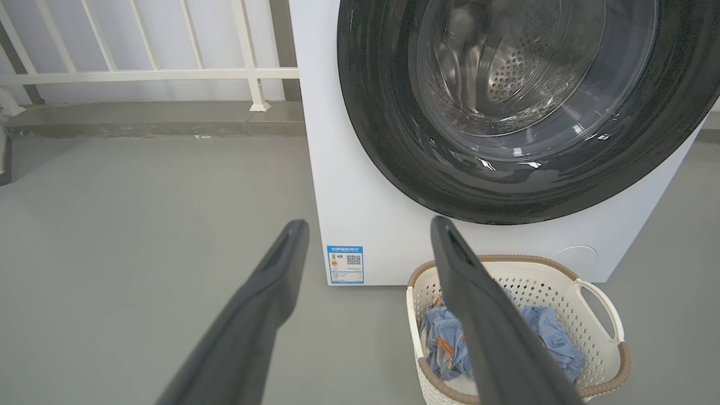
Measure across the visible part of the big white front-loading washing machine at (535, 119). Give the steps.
Real size ≈ 52.3 cm
Endpoints: (305, 119), (702, 119)
Size in the image = 702 − 305 = 397 px
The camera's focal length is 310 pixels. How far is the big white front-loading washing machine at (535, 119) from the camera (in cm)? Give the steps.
Distance from the camera = focal length × real size / size in the image = 310 × 52.3 / 397 = 40.8 cm
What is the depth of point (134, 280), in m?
0.646
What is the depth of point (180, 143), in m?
1.164
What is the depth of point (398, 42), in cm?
37.0
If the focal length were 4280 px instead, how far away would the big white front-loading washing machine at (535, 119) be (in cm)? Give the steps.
Distance from the camera = focal length × real size / size in the image = 4280 × 52.3 / 397 = 563.8 cm
